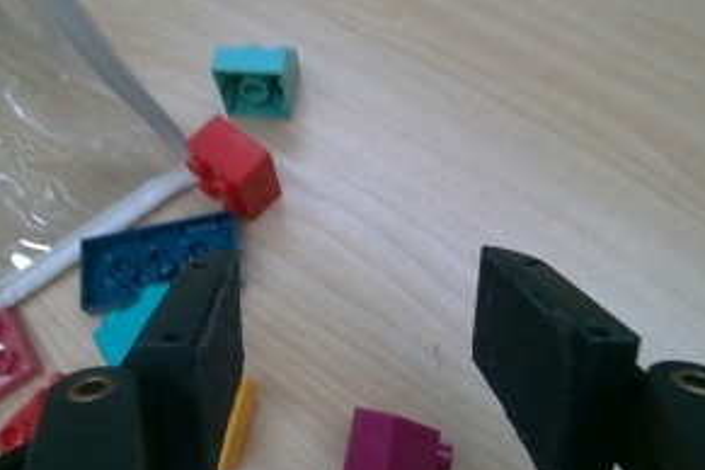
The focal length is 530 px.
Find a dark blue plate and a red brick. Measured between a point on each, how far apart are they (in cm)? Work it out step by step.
Dark blue plate: at (146, 262), depth ≈ 21.0 cm
Red brick: at (233, 168), depth ≈ 20.3 cm
Gap in the image plane ≈ 5.1 cm
Depth gap = 21.0 − 20.3 = 0.7 cm
Straight-line distance = √(gap in the image plane² + depth gap²) = √(5.1² + 0.7²) = 5.1 cm
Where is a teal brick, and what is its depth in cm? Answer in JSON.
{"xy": [255, 78], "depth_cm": 22.9}
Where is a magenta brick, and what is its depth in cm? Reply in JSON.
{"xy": [391, 468], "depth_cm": 15.5}
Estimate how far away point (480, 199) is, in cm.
22.3
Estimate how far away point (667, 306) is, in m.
0.199
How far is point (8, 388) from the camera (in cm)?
20.2
